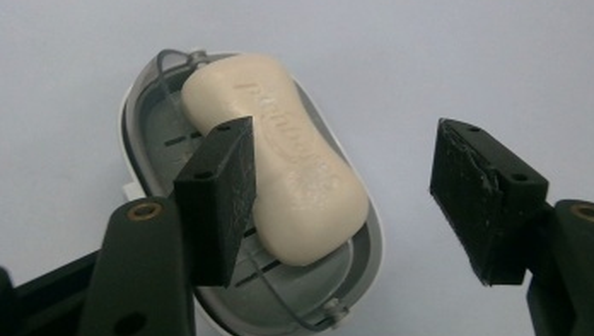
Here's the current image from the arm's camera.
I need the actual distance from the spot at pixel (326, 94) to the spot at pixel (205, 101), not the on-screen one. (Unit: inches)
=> about 3.4 inches
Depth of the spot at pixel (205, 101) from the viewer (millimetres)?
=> about 145 millimetres
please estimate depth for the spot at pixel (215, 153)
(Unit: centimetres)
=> about 8.7 centimetres
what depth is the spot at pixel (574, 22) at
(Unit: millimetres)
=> about 240 millimetres
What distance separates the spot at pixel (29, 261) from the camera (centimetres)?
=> about 17.8 centimetres
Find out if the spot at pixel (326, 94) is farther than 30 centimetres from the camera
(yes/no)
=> no
